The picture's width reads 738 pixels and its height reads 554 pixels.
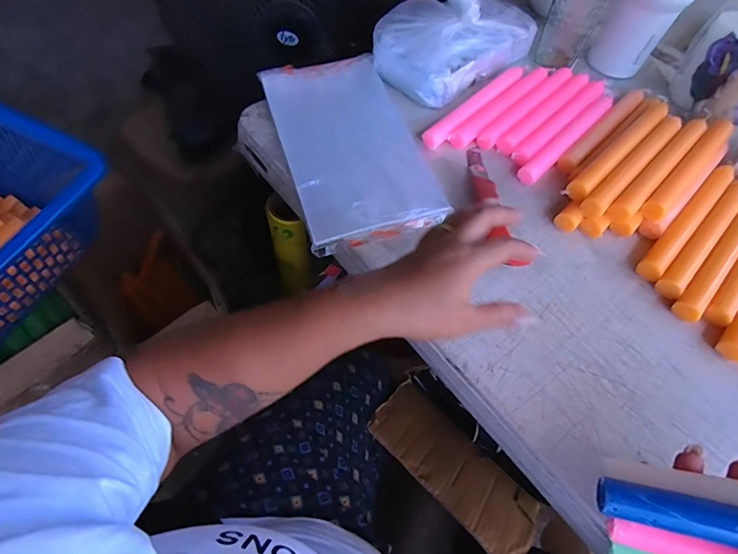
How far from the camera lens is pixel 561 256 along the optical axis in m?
0.44

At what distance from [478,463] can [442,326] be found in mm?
376

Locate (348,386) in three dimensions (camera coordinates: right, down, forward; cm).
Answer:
(-2.6, 14.2, 54.3)

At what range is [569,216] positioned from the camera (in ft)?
1.49

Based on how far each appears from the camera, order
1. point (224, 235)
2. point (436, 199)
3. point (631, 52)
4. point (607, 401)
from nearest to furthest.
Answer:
point (607, 401) → point (436, 199) → point (631, 52) → point (224, 235)

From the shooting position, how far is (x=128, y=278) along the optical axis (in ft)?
3.74

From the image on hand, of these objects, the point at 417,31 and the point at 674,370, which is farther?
the point at 417,31

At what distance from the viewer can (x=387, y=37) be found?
0.54 meters

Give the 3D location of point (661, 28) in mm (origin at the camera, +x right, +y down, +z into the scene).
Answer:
(386, -329, 557)

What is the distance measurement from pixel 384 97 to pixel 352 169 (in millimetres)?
140

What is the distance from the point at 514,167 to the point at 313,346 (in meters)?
0.35

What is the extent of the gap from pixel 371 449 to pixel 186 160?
1013mm

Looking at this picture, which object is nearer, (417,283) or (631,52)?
(417,283)

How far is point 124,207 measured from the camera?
3.327 ft

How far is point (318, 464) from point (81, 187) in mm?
483

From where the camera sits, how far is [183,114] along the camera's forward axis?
1134mm

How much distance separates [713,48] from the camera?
0.52 meters

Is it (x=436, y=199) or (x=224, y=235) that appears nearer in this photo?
(x=436, y=199)

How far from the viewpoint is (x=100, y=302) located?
1119 mm

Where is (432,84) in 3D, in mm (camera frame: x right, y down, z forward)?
(78, -237, 521)

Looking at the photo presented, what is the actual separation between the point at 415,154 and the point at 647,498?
0.39 m

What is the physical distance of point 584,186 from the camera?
447 millimetres

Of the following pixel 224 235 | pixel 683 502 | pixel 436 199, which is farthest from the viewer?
pixel 224 235
